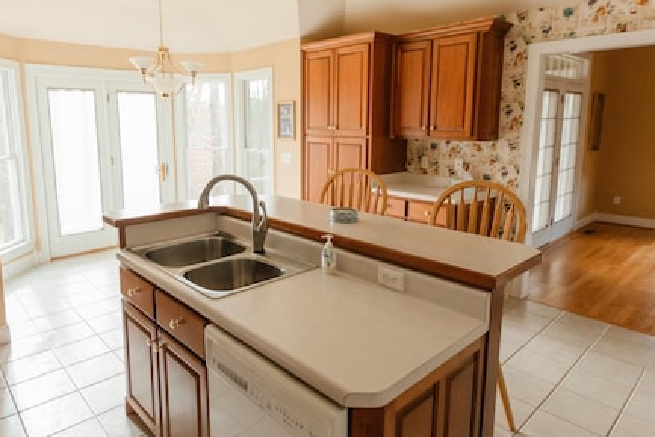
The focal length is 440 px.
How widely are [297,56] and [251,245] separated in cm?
293

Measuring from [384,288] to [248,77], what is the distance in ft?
13.5

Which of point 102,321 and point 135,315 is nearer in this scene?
point 135,315

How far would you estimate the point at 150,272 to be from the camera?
5.71ft

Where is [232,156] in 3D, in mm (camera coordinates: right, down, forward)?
(-1230, -800, 5426)

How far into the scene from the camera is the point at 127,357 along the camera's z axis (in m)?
2.11

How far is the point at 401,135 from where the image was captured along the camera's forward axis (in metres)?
4.08

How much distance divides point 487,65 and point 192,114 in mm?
3433

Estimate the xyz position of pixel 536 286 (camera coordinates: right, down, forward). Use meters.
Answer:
(1.84, 0.59, 4.18)

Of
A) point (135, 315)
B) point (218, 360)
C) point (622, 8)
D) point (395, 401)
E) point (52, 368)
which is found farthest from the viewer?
point (622, 8)

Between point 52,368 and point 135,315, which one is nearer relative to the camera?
point 135,315

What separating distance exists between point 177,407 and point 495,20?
133 inches

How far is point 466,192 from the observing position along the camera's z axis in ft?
12.8

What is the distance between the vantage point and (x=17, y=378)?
2482 mm

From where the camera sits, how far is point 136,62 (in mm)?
2924

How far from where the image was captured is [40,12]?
3.57 m

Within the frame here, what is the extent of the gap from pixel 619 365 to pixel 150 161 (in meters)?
4.70

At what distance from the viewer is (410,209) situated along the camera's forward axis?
375 cm

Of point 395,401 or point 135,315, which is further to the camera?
point 135,315

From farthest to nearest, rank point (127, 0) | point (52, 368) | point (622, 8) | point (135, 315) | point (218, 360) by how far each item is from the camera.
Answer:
point (127, 0)
point (622, 8)
point (52, 368)
point (135, 315)
point (218, 360)

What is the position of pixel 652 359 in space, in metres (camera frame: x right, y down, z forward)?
(2.01, 0.86, 3.04)

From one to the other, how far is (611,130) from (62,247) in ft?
23.8

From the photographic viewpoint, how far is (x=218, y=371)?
4.54 feet
